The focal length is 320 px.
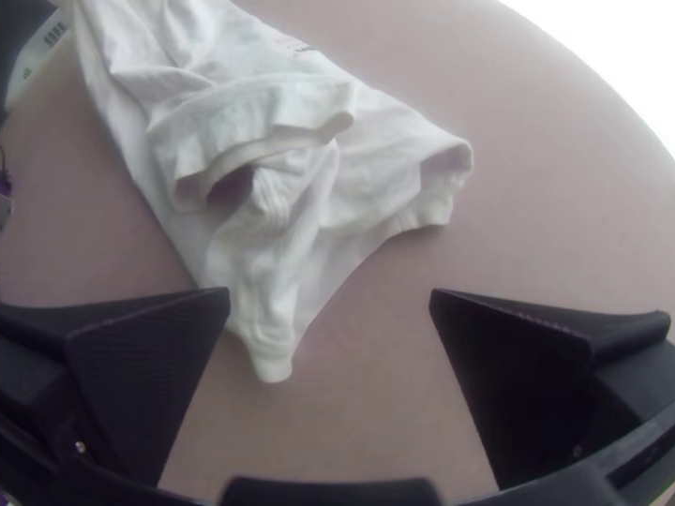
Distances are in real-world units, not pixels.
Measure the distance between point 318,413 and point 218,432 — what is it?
0.272 feet

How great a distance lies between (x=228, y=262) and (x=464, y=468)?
8.56 inches

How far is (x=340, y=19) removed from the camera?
261 mm

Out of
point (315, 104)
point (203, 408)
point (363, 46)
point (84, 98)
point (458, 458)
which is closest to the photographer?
point (315, 104)

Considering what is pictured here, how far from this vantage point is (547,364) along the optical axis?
5.4cm

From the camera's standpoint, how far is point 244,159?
15.2 centimetres

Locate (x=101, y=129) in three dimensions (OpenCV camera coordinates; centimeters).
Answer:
(-27.8, -13.5, 28.2)

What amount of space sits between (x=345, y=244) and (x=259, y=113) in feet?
0.336

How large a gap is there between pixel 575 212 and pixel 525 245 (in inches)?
2.24

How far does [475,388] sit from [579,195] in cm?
21.2

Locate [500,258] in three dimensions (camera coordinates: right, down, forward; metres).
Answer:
(0.114, 0.006, 0.206)

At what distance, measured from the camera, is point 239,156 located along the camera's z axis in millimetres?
152

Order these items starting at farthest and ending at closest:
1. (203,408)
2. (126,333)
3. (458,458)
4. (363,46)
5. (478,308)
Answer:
(363,46) → (203,408) → (458,458) → (478,308) → (126,333)

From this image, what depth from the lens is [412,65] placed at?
0.240 meters

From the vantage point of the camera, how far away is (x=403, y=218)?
0.211 meters

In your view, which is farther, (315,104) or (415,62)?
(415,62)

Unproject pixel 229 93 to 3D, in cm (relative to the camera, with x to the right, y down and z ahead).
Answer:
(-6.0, -8.7, 15.4)

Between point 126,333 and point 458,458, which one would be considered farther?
point 458,458

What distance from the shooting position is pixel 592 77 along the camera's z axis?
8.38 inches

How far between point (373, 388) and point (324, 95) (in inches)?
7.20

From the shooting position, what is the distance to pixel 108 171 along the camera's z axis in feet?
0.879

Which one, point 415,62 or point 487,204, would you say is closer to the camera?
point 487,204

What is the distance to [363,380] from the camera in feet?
0.674
